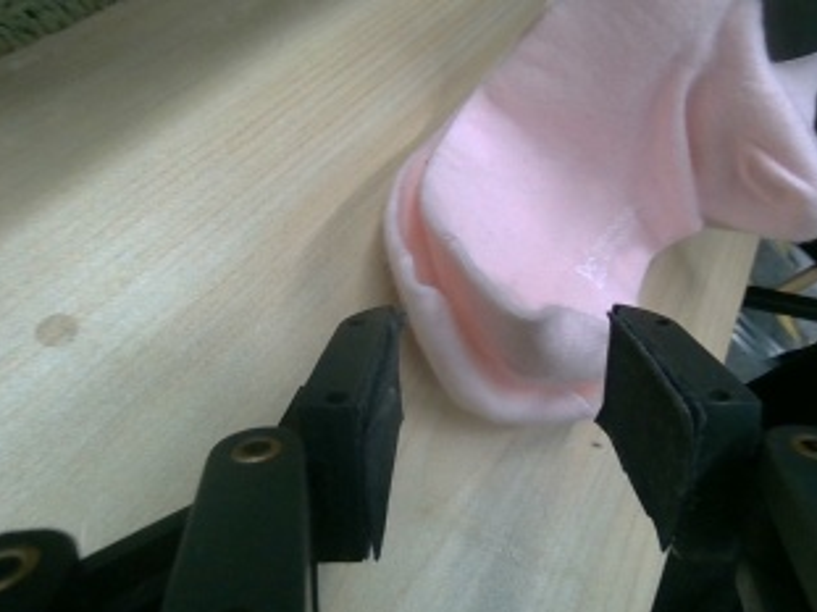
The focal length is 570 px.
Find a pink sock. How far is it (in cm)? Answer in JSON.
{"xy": [629, 137], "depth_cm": 15.3}
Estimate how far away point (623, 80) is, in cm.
14.9
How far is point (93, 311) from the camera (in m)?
0.11
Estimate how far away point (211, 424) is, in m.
0.11
